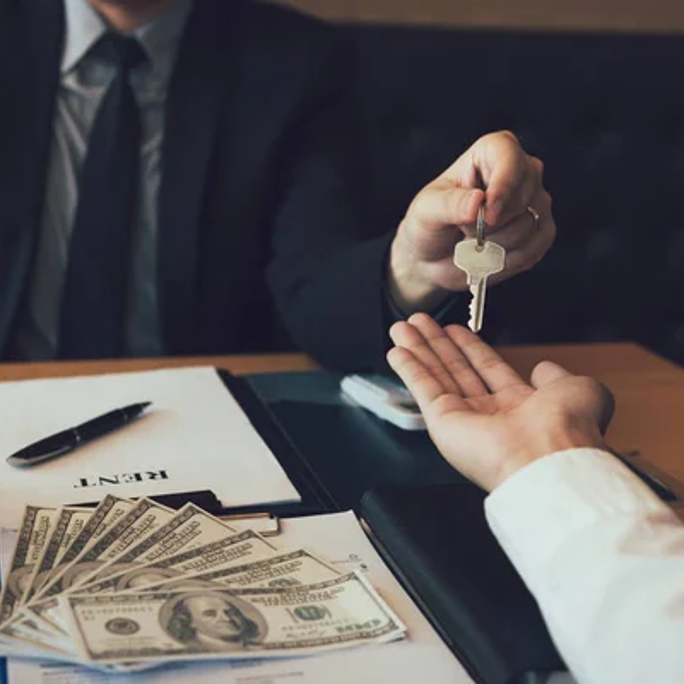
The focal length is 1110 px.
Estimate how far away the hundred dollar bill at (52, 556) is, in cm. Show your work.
Edge pixels: (87, 507), (25, 602)
Actual span ≈ 7.0 cm
Apparent span = √((87 - 25)² + (602 - 507)²) = 113 px
Distance from the camera = focal length · actual span / apparent span = 1110 · 7.0 / 113 = 68.8 cm
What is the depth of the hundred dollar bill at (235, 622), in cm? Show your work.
Edge pixels: (75, 635), (389, 607)
Actual span ≈ 17.0 cm
Apparent span = √((389 - 75)² + (635 - 607)²) = 315 px
Distance from the camera = focal length · actual span / apparent span = 1110 · 17.0 / 315 = 59.9 cm
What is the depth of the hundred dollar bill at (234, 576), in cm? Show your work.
Edge pixels: (143, 589), (342, 571)
Actual span ≈ 11.9 cm
Apparent span = √((342 - 143)² + (589 - 571)²) = 200 px
Distance from the camera = focal length · actual span / apparent span = 1110 · 11.9 / 200 = 66.0 cm
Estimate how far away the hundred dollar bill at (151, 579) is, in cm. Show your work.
Edge pixels: (36, 626), (263, 538)
Actual span ≈ 14.3 cm
Apparent span = √((263 - 36)² + (626 - 538)²) = 243 px
Distance from the camera = focal length · actual span / apparent span = 1110 · 14.3 / 243 = 65.3 cm
